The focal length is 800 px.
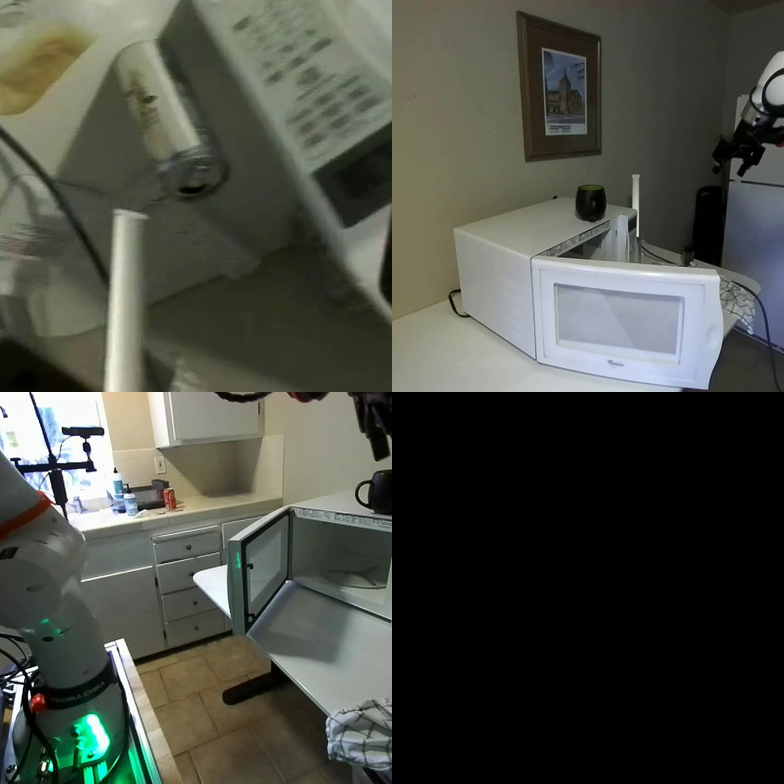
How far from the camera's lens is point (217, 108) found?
2.614ft

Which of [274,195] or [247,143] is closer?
[247,143]

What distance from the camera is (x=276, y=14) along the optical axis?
0.612m

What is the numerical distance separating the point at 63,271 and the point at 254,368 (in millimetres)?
231

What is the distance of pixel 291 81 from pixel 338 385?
0.417 meters

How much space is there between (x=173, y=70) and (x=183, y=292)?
0.373 meters

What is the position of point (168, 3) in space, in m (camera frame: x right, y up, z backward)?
(-0.024, 0.168, -0.701)

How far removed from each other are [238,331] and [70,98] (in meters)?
0.357

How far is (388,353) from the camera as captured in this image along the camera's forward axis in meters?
0.888

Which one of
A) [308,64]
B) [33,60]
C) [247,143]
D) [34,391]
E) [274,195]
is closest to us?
[34,391]

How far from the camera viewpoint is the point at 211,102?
2.587ft

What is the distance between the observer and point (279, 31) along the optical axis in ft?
1.978

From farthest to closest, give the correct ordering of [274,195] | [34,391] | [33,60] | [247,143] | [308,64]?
[274,195] > [247,143] > [33,60] > [308,64] > [34,391]

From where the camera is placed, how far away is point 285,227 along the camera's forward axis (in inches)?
38.41

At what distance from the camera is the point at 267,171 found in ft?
2.928

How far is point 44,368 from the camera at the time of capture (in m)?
0.093

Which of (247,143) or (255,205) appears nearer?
(247,143)

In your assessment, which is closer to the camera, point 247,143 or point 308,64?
point 308,64

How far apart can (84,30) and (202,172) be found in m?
0.167

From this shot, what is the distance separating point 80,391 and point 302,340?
852mm

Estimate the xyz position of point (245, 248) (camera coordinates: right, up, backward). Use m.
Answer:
(0.052, -0.059, -0.954)

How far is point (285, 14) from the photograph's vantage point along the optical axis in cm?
60.7

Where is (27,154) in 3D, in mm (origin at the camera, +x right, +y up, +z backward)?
(-154, 38, -727)
